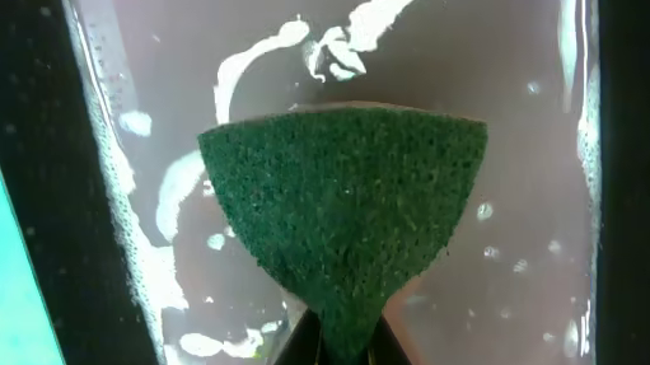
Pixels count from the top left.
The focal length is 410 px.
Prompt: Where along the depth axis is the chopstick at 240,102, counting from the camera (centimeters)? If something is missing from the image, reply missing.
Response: missing

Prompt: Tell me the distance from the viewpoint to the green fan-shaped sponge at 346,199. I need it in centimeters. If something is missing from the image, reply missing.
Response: It's roughly 7.9 cm from the lens.

